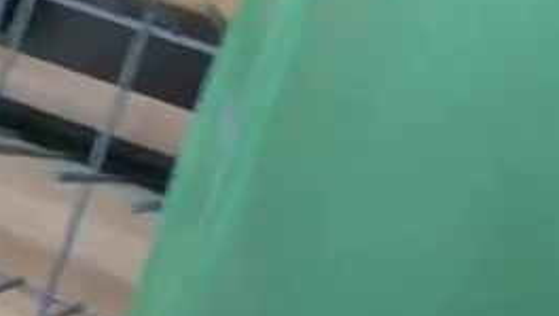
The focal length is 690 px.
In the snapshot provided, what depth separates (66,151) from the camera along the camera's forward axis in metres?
0.39

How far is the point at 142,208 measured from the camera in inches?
14.98

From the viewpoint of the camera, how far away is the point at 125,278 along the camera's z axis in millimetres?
380

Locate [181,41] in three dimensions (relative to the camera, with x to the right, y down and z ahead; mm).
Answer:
(-56, -65, 384)

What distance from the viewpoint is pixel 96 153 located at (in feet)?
1.25

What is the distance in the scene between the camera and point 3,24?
39.4 centimetres

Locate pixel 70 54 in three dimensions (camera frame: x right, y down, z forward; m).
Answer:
(-0.122, -0.061, 0.390)

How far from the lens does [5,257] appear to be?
0.39 metres

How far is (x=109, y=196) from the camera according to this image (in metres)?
0.38

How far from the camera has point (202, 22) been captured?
38.8 centimetres

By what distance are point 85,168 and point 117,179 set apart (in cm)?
2.0

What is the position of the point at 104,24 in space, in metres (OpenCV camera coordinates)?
(-0.102, -0.077, 0.391)

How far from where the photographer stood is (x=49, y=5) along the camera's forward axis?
39.4 centimetres
